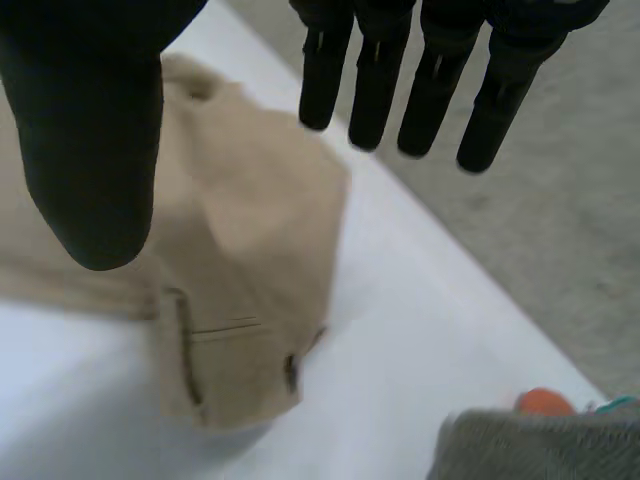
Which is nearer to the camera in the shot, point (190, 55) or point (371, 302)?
point (371, 302)

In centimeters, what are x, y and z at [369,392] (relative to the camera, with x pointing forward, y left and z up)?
(31.9, -4.3, -12.6)

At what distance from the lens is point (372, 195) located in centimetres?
56.8

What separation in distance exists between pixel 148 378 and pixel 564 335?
1.968 ft

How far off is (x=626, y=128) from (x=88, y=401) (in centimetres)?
62.6

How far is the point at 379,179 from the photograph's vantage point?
0.625 metres

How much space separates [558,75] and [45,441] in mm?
637

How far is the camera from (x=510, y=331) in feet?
1.774

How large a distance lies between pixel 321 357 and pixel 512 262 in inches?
16.61

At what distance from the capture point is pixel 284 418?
0.263 metres

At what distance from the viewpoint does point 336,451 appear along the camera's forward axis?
0.268m

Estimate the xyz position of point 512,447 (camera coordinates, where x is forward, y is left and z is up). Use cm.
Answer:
(26.1, -13.1, -14.1)

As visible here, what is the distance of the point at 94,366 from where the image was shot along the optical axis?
22.2cm

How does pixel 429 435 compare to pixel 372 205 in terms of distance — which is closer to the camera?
pixel 429 435

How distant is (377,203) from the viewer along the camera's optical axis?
0.560 meters

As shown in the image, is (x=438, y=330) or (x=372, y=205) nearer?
(x=438, y=330)

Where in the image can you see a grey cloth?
(541, 451)

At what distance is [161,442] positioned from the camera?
21.1 centimetres
